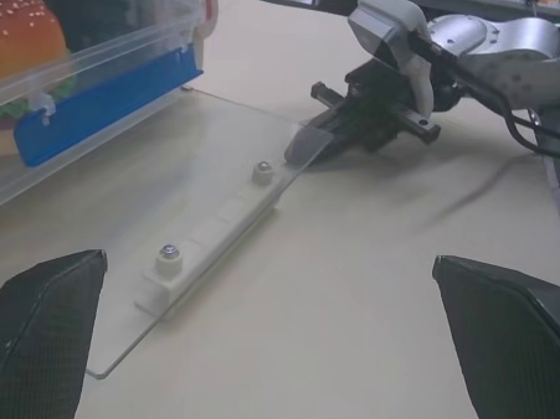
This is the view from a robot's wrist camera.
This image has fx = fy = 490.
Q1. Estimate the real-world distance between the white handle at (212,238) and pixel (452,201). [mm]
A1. 180 mm.

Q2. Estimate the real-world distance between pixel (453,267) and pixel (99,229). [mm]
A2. 223 mm.

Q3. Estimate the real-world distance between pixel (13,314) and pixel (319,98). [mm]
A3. 377 mm.

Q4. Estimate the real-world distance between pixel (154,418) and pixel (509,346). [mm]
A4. 153 mm.

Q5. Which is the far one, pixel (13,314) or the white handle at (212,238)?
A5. The white handle at (212,238).

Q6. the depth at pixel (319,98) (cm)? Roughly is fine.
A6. 42 cm.

